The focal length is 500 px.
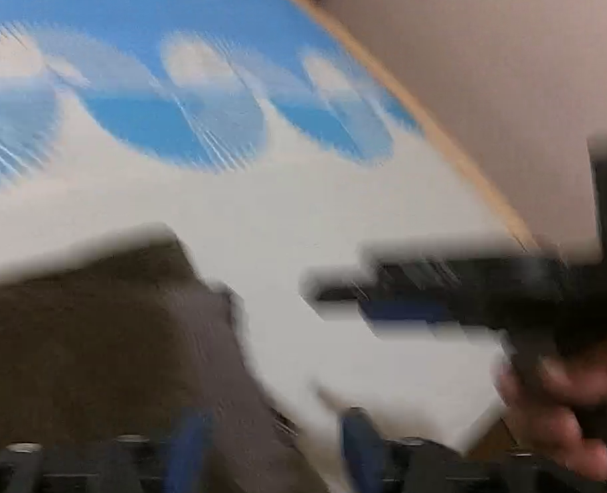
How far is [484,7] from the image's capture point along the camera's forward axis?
3.670 ft

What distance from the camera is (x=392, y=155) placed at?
0.781 meters

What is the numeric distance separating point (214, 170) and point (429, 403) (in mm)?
332

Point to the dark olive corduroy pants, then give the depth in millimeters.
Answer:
[8, 358], 250 millimeters

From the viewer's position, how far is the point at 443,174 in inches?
32.97

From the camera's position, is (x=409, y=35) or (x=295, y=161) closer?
(x=295, y=161)

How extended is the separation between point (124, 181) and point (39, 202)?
9.0 centimetres

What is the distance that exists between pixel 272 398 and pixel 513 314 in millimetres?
230

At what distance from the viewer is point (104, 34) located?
61.3 centimetres

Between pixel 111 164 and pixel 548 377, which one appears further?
pixel 111 164

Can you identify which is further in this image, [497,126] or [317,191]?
[497,126]

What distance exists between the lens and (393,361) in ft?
1.554

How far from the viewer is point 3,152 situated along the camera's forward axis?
38.7 cm

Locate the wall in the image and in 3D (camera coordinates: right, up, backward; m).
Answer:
(519, 20), at (0.546, 0.580, -1.072)

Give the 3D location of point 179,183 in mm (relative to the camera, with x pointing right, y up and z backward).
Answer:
(-123, 65, -483)

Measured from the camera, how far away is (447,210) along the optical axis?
75.2 cm

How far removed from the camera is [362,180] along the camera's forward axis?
0.683m

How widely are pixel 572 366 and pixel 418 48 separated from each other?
4.098 ft

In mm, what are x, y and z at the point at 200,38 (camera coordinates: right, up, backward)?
(-160, 341, -740)
